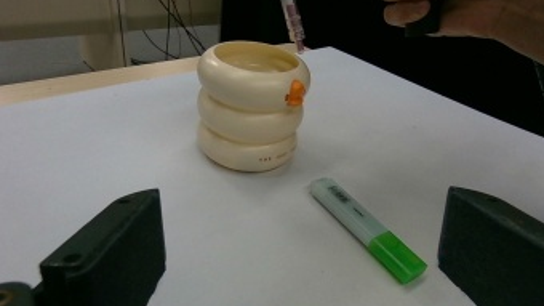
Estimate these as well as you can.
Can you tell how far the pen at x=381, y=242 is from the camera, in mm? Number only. 270
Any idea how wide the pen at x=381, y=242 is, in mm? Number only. 22
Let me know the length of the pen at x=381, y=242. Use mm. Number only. 116
